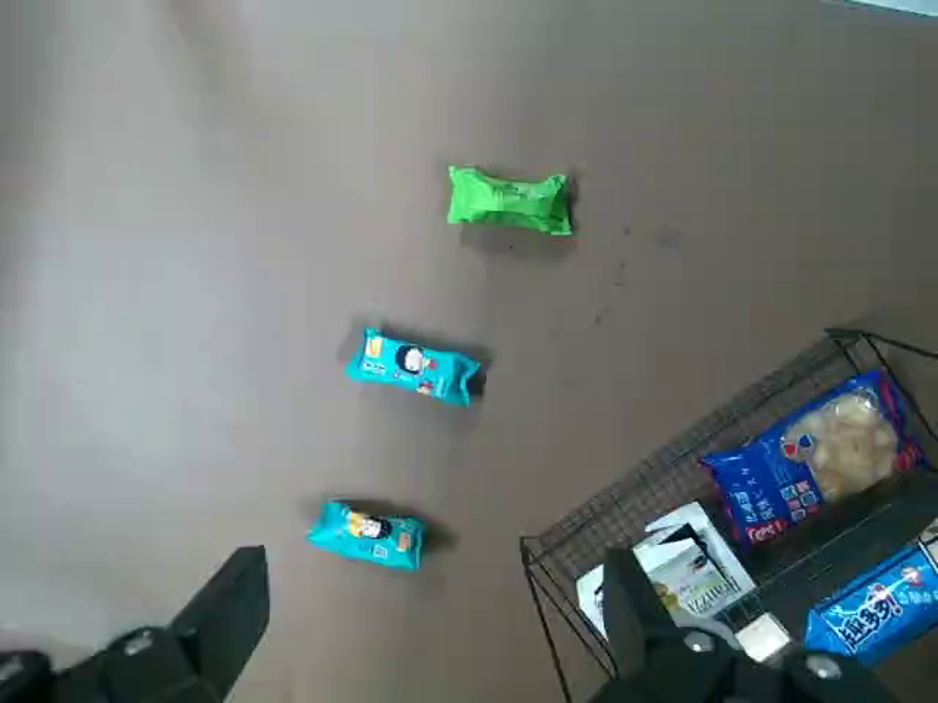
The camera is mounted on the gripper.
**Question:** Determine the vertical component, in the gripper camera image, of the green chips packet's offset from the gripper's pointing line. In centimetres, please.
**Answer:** Up by 15.8 cm

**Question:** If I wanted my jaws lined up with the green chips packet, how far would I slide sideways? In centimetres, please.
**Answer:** Right by 2.0 cm

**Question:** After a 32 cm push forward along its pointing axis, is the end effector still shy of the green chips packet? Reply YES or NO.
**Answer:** YES

